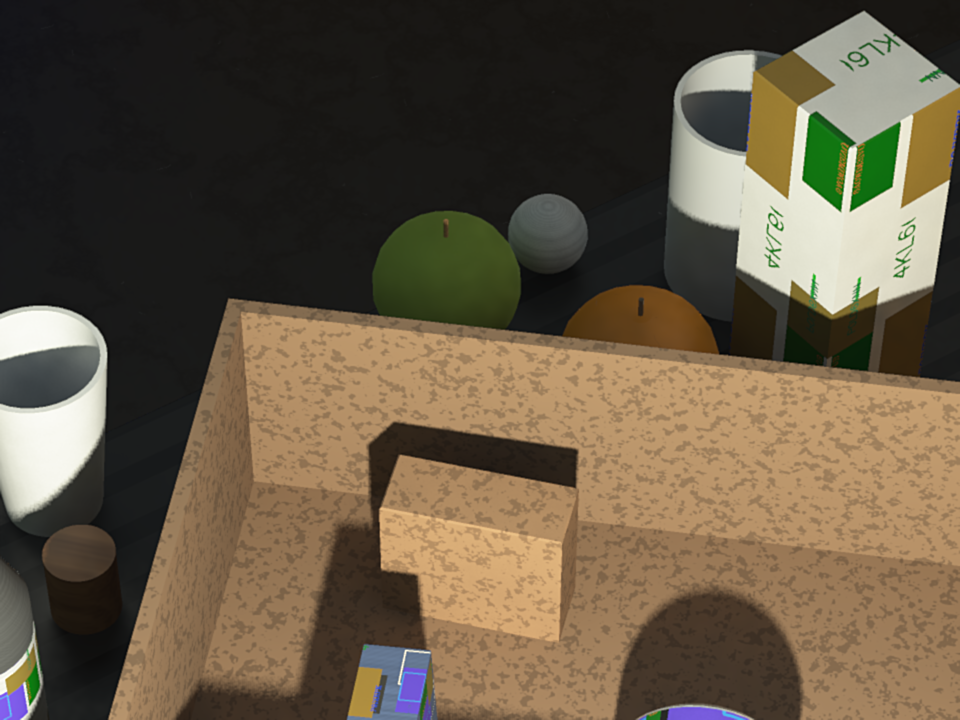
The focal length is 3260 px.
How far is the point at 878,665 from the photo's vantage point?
1470 millimetres

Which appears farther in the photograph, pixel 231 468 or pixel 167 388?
pixel 167 388

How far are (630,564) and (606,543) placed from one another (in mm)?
17

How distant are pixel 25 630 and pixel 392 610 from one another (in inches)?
8.31

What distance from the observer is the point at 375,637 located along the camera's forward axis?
58.29 inches

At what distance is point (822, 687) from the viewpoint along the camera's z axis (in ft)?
4.796

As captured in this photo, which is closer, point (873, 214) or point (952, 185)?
point (873, 214)

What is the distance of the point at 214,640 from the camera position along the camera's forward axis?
4.853 feet

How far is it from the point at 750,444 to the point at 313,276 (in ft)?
4.148

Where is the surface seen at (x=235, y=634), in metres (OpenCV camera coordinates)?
(-0.111, 0.125, 1.482)

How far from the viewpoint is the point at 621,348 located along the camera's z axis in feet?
4.732

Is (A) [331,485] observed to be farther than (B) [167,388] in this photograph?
No

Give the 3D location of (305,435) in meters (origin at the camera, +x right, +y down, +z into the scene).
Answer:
(-0.081, 0.035, 1.513)

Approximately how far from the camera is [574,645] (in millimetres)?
1478

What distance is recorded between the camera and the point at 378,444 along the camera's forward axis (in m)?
1.510

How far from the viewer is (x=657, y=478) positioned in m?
1.497

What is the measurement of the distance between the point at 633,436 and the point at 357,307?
1.215 meters
